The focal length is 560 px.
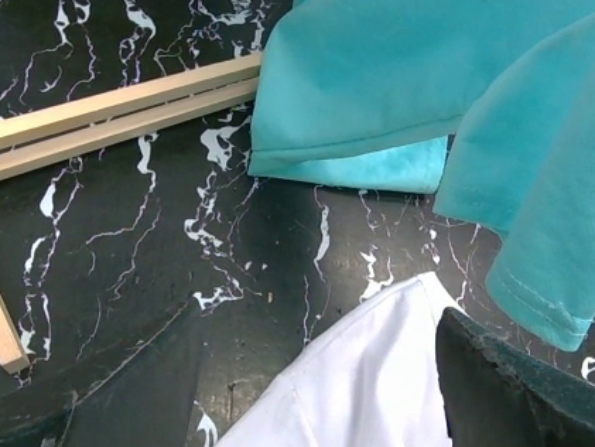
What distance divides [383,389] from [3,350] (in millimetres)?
232

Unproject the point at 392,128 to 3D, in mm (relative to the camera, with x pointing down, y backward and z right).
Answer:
(-58, -339, 58)

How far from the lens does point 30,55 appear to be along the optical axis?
0.444m

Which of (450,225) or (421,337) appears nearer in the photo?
(421,337)

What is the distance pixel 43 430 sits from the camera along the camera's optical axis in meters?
0.069

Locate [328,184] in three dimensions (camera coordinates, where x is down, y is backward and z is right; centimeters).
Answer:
(-3.1, -44.5, 2.5)

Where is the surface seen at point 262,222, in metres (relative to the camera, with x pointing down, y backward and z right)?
(0.000, -0.419, -0.026)

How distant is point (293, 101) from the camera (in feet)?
1.291

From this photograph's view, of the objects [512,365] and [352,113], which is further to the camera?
[352,113]

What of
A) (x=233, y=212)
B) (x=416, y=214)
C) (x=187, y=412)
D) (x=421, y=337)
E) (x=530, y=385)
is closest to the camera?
(x=530, y=385)

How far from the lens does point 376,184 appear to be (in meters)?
0.447

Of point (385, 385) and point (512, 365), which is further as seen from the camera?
point (385, 385)

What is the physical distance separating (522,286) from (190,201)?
273mm

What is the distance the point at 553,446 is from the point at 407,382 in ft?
1.005

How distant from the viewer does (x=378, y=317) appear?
396mm

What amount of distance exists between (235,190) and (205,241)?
1.94 inches

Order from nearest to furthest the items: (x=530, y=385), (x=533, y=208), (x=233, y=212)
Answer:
(x=530, y=385), (x=533, y=208), (x=233, y=212)

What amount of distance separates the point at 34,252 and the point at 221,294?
0.413 feet

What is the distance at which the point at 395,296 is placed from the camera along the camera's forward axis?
40.2 cm

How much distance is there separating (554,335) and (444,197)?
86 millimetres

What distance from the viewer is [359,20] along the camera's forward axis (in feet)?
1.075

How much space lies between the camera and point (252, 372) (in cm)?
36.7

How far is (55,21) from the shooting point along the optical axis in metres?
0.465
